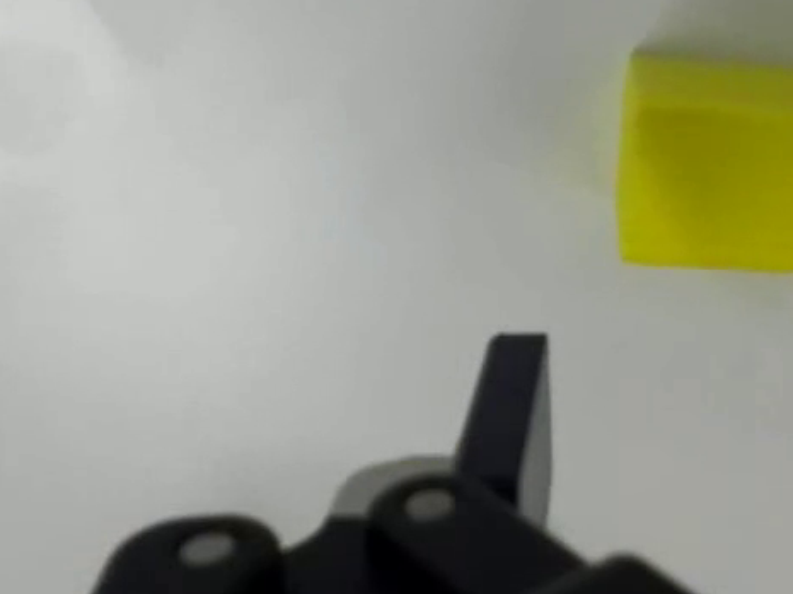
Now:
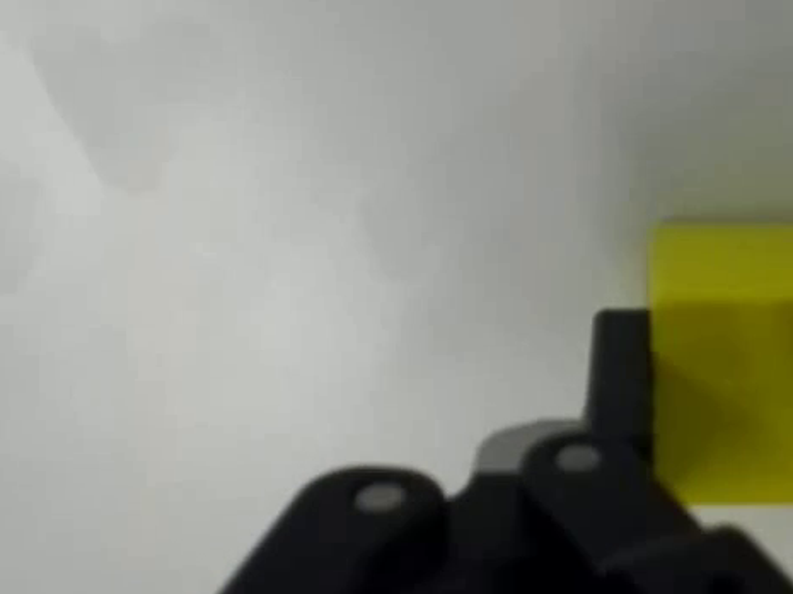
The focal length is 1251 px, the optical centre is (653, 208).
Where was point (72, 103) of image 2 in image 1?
[100, 7]
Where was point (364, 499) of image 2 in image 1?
on the gripper
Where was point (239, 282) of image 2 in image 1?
[238, 150]
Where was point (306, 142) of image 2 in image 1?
[291, 38]
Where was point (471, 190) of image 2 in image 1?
[425, 76]
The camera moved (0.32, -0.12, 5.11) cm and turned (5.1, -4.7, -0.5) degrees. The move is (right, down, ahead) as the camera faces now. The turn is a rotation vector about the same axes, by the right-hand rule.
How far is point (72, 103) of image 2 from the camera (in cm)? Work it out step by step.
In image 1: (100, 7)
Lens distortion: small
Without the rotation = (100, 7) rotated by (-5.1, 4.7, 0.5) degrees = (225, 120)
Parallax in x = 225 - 72 = 153 px
Pixels from centre = 225 - 653 = -428 px
Depth = (focal length × move right - pixels from centre × move ahead) / parallax = (1251 × 0.32 - (-428) × 5.11) / 153 = (400.32 - (-2187.08)) / 153 = 2587.4 / 153 = 16.9 cm
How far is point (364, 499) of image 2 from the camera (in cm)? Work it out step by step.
In image 1: it moves with the camera, so can't triangulate
Estimated depth ≈ 11.2 cm
